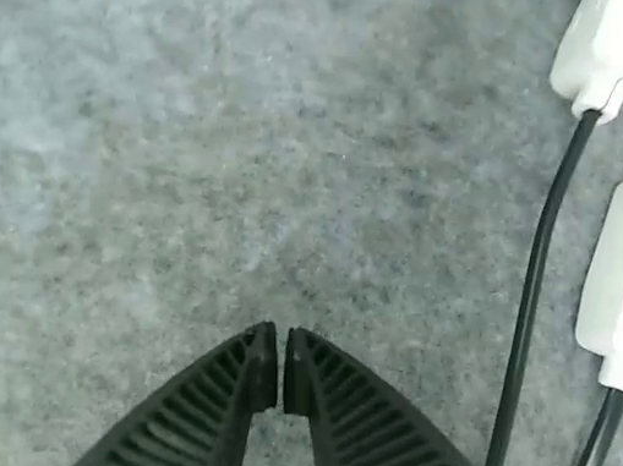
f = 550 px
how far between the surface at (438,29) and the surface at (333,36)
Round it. around 1 in
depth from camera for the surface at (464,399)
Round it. around 6 in
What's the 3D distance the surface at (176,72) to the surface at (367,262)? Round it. around 3 in
